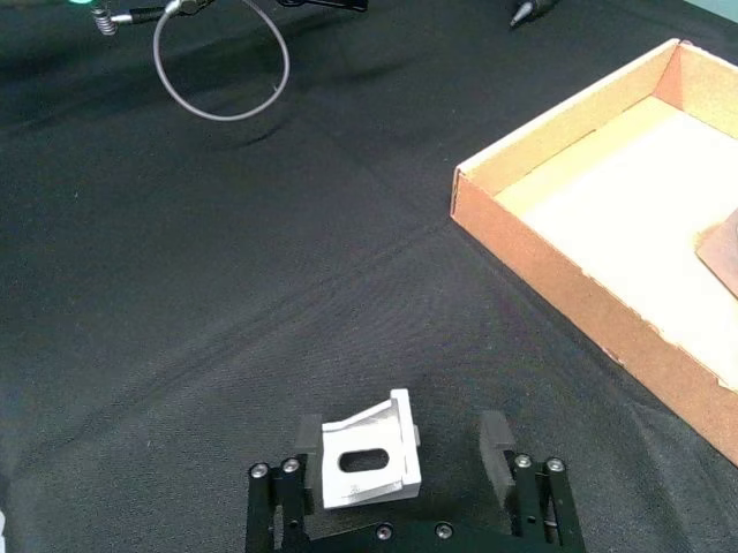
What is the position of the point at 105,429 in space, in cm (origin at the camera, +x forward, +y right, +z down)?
(21.6, -12.6, 7.3)

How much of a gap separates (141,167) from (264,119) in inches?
3.70

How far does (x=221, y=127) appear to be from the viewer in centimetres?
33.5

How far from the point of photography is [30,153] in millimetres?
327

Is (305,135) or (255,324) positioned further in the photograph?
(305,135)

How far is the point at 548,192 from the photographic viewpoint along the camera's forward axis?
0.930 feet

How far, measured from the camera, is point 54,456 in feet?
0.69

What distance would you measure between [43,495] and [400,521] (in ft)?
0.52

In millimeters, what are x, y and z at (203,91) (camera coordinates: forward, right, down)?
(360, -131, -149)

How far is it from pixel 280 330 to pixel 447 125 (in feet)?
0.63

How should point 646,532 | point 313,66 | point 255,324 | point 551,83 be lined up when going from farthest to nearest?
point 313,66, point 551,83, point 255,324, point 646,532

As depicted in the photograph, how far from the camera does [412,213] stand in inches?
11.07

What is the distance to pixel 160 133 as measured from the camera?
1.096 ft

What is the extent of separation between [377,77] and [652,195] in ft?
0.71

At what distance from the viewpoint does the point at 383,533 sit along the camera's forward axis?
0.10 m

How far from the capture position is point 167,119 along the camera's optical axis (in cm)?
34.2

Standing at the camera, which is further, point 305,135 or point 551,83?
point 551,83

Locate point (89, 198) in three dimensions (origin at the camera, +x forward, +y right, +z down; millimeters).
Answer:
(300, -186, -53)

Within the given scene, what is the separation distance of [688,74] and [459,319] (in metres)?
0.24

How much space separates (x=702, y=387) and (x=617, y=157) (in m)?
0.17

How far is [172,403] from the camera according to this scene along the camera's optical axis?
22.1 centimetres

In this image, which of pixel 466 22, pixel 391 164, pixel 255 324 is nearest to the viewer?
pixel 255 324

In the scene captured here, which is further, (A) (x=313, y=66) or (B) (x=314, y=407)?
(A) (x=313, y=66)
